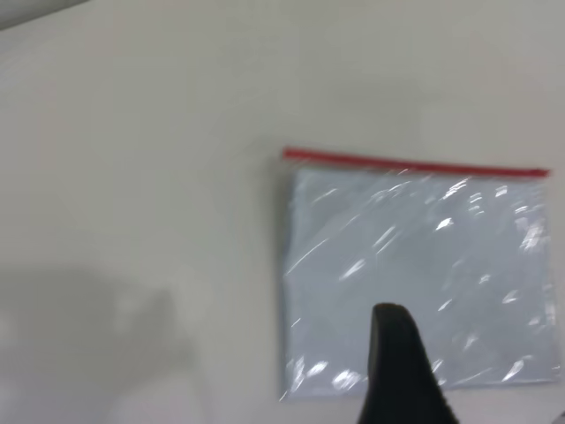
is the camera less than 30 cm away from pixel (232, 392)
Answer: no
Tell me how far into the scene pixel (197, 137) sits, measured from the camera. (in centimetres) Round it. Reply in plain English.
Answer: 49 cm, roughly.
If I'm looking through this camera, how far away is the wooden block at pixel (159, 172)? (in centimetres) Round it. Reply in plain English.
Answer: This photo doesn't show any wooden block.
